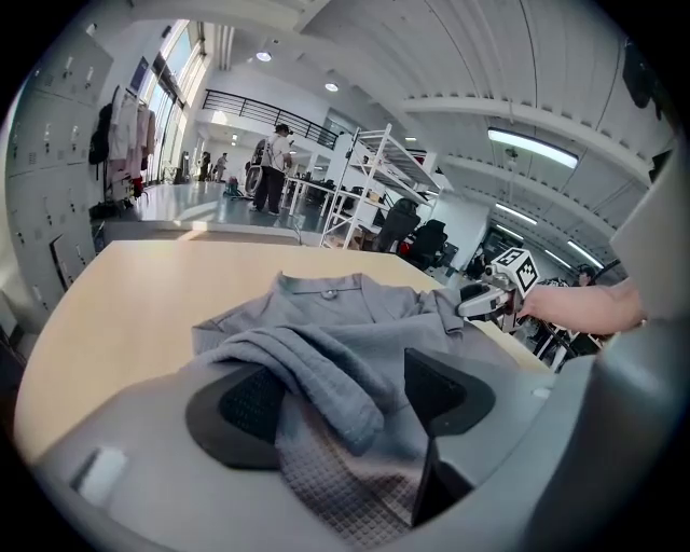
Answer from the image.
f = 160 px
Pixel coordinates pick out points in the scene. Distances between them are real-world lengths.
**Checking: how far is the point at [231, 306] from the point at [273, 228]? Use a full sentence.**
Measured point to point, the point at [231, 306] and the point at [273, 228] are 219 cm apart.

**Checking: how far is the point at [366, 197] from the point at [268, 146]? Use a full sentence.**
Measured point to point, the point at [366, 197] and the point at [268, 146] are 182 cm apart.

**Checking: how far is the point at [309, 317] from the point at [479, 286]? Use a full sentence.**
Measured point to point, the point at [309, 317] and the point at [479, 286] are 35 cm apart.

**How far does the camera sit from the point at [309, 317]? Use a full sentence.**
The camera's distance to the point at [309, 317] comes out to 23 cm.

